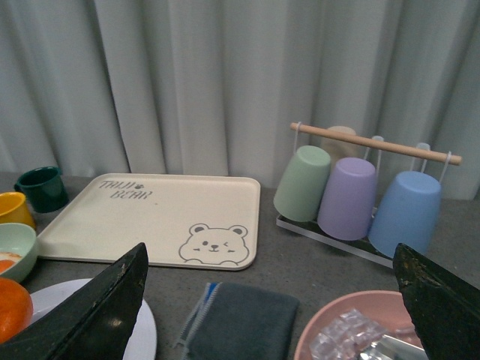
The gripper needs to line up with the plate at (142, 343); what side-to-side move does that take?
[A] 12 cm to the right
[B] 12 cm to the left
[B] 12 cm to the left
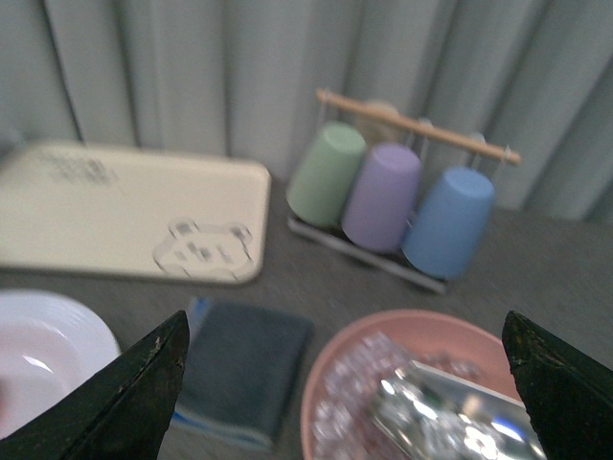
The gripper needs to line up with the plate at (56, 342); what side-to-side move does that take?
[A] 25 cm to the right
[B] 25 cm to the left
[B] 25 cm to the left
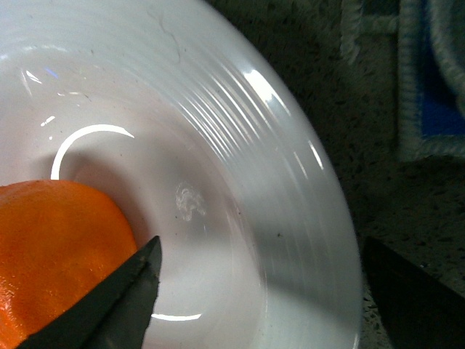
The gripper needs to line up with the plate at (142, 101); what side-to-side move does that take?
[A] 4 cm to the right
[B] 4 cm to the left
[B] 4 cm to the left
